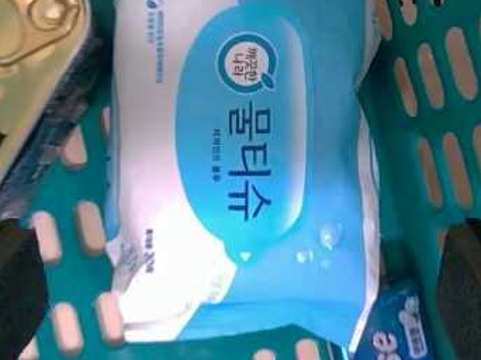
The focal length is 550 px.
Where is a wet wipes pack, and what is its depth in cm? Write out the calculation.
Location: (241, 206)
Edges: (112, 132), (369, 134)
Size in pixels = √((369 − 112)² + (134 − 132)²) = 257 px
True size ≈ 8.6 cm
Distance from the camera = focal length × true size ÷ size in pixels = 550 × 8.6 ÷ 257 = 18.4 cm
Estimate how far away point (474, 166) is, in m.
0.170
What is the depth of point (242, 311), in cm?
19.3
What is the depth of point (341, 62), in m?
0.182
